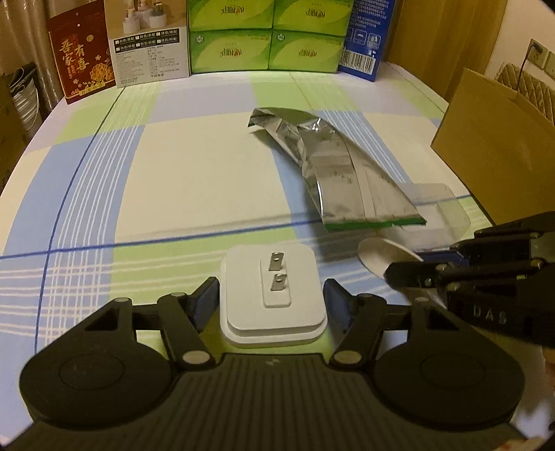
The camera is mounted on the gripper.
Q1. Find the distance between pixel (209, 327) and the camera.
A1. The picture puts pixel (209, 327) at a depth of 146 mm.

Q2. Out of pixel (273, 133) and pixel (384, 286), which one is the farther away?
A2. When pixel (273, 133) and pixel (384, 286) are compared by camera distance, the farther is pixel (273, 133).

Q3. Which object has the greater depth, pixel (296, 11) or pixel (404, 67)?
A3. Ranking pixel (296, 11) and pixel (404, 67) by depth, the farther comes out as pixel (404, 67).

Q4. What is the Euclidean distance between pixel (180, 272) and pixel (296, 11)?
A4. Between pixel (180, 272) and pixel (296, 11), the distance is 406 mm.

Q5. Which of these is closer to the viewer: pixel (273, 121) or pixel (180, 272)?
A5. In the depth comparison of pixel (273, 121) and pixel (180, 272), the closer one is pixel (180, 272).

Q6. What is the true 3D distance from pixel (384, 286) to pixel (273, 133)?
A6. A string stretched from pixel (384, 286) to pixel (273, 133) would measure 153 mm.

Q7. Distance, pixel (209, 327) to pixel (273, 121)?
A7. Measured point to point, pixel (209, 327) and pixel (273, 121) are 170 mm apart.

